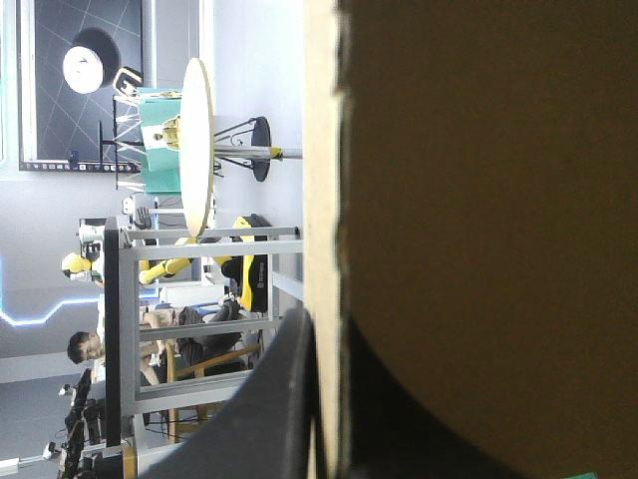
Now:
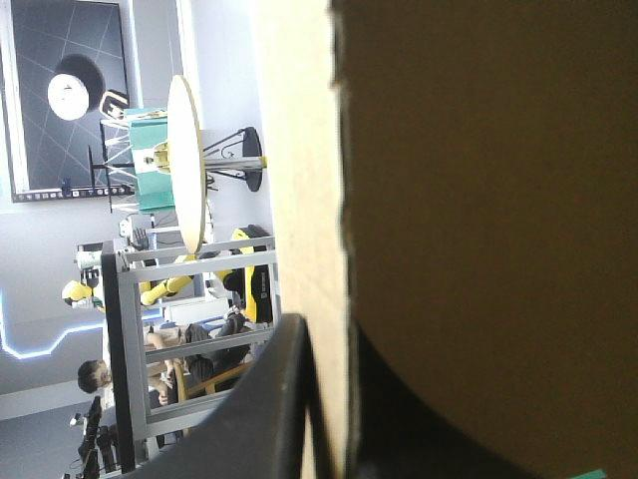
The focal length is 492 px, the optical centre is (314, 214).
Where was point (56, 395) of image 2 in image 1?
[46, 365]
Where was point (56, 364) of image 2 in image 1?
[48, 334]
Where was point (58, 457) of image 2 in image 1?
[43, 425]
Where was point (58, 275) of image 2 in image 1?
[58, 247]
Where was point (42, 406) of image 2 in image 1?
[31, 374]
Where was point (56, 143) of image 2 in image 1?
[67, 115]
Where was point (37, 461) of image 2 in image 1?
[22, 428]
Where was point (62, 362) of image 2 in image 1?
[55, 332]
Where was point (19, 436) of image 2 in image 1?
[6, 402]
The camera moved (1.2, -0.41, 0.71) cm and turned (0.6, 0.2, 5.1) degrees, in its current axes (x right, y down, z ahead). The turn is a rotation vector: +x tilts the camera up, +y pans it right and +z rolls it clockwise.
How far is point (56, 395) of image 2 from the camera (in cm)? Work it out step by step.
In image 1: (46, 365)
Lens distortion: small
Corrected for the turn = (46, 365) rotated by (-0.6, -0.2, -5.1) degrees = (58, 394)
Parallax in x = 58 - 56 = 2 px, too small to triangulate
Estimated depth: about 443.0 cm
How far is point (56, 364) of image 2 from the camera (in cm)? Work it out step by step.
In image 1: (48, 334)
Lens distortion: small
Corrected for the turn = (48, 334) rotated by (-0.6, -0.2, -5.1) degrees = (57, 363)
Parallax in x = 57 - 56 = 1 px, too small to triangulate
Estimated depth: about 457.9 cm
